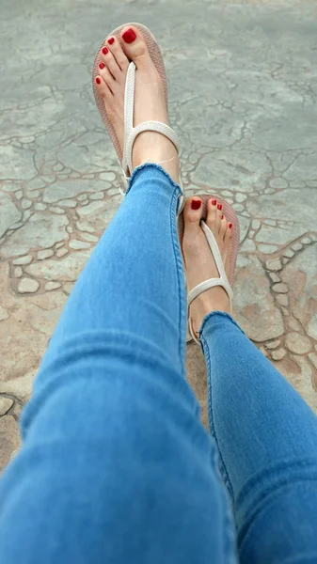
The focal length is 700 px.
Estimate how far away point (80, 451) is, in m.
0.458
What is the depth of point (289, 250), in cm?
91.3
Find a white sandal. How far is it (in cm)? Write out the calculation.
Location: (130, 106)
Opposite edges: (126, 23), (179, 211)
Span in pixels = √((179 - 126)² + (211 - 23)²) = 195 px
Actual span ≈ 23.5 cm
Depth = focal length · actual span / span in pixels = 700 · 23.5 / 195 = 84.4 cm
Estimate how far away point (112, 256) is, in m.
0.561
